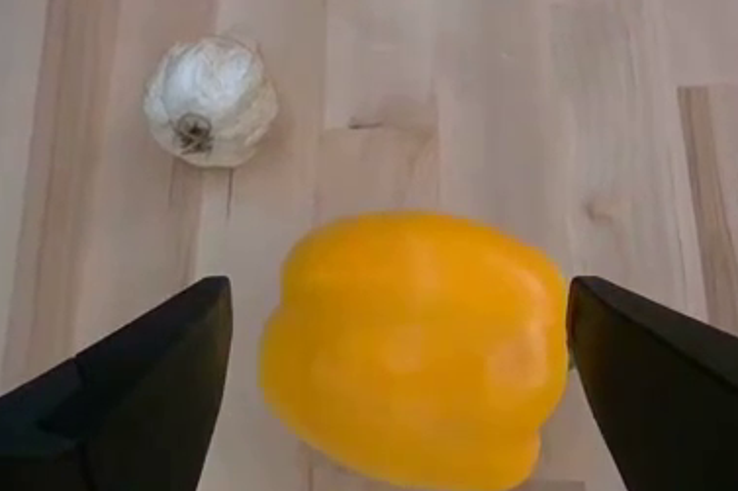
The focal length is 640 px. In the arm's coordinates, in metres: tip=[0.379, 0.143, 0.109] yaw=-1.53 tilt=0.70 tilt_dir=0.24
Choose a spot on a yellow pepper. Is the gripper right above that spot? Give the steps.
Yellow pepper: pixel (414, 343)
Where the gripper would land: (433, 342)
Gap right in the image ≈ -0.005 m
Gap up in the image ≈ 0.000 m
Image right, in the arm's axes = (cos(yaw), sin(yaw)) = (cos(-1.53), sin(-1.53)) = (0.041, -0.999)
Image up, in the arm's axes = (-sin(yaw), cos(yaw)) = (0.999, 0.041)
Move = gap right * image right + gap up * image up = -0.005 * (0.041, -0.999) + 0.000 * (0.999, 0.041) = (0.000, 0.005) m
Goal = tip + move = (0.379, 0.143) + (0.000, 0.005) = (0.379, 0.148) m
Distance to move = sqrt(0.000^2 + 0.005^2) = 0.005 m
Lined up (within 0.02 m)? 0.005 < 0.02, so yes
